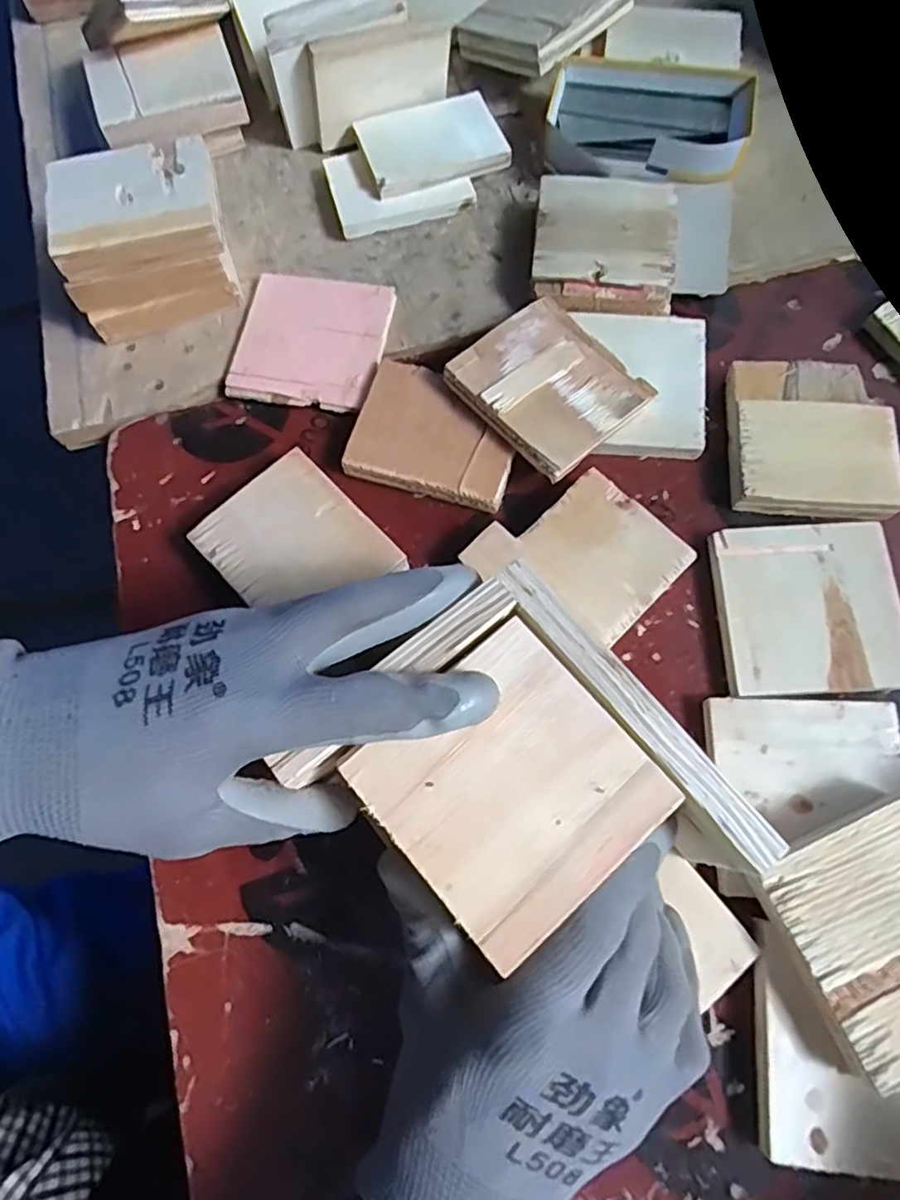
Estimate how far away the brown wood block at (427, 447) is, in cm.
37.1
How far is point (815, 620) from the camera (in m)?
0.334
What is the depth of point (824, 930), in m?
0.268
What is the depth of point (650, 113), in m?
0.420
